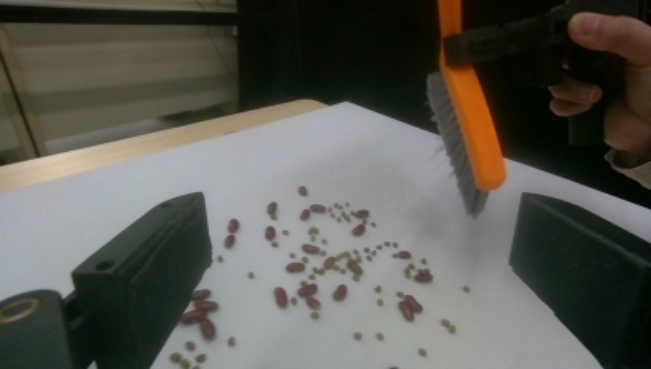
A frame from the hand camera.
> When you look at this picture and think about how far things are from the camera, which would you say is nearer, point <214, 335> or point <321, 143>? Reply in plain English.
Between point <214, 335> and point <321, 143>, the one more in the foreground is point <214, 335>.
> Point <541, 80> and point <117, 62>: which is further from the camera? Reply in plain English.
Depth comparison of point <541, 80> and point <117, 62>: the farther is point <117, 62>.
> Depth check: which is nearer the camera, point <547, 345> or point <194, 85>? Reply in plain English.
In the depth comparison of point <547, 345> and point <194, 85>, the closer one is point <547, 345>.
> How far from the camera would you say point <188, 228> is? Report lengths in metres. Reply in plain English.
Point <188, 228> lies at roughly 0.080 meters from the camera.
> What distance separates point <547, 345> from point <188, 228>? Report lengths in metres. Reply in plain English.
The real-world distance between point <547, 345> and point <188, 228> is approximately 0.264 meters.
